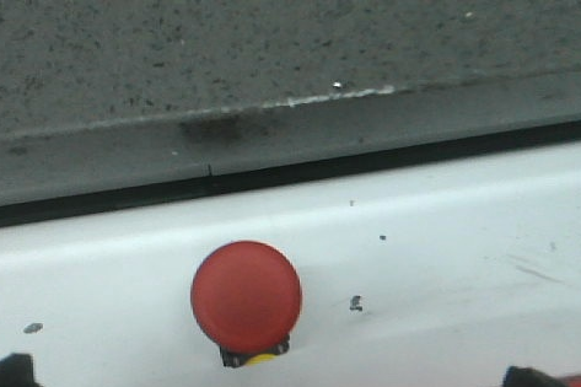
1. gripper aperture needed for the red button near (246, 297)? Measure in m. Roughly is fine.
Approx. 0.04 m.
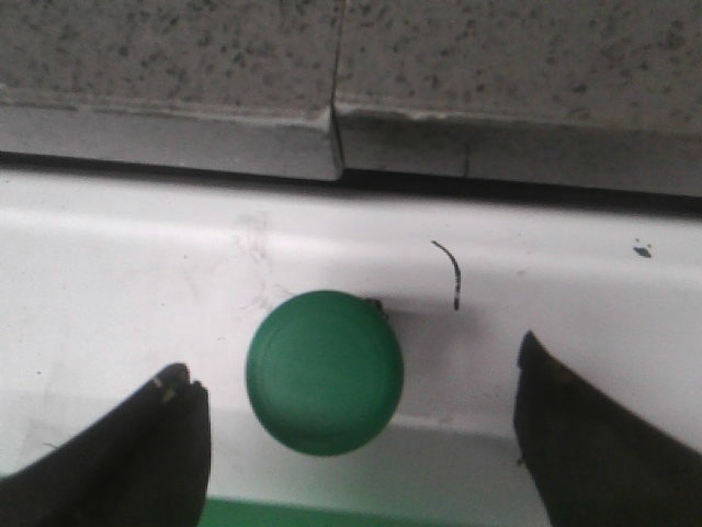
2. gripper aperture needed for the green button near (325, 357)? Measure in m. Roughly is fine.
Approx. 0.04 m.
